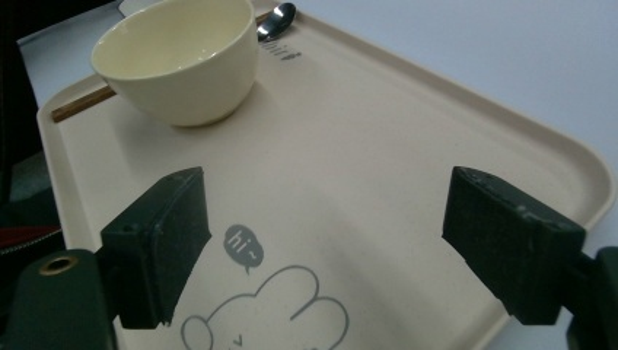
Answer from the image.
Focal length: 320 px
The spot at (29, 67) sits 38.2 centimetres from the camera.
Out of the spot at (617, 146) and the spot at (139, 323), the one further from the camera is the spot at (617, 146).
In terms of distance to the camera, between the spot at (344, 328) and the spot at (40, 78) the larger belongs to the spot at (40, 78).
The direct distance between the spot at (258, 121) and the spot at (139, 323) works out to 19.6 centimetres.
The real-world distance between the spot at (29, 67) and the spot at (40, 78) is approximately 4.2 centimetres.
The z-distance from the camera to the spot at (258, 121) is 24.9 centimetres.
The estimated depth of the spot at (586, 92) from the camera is 21.8 centimetres.
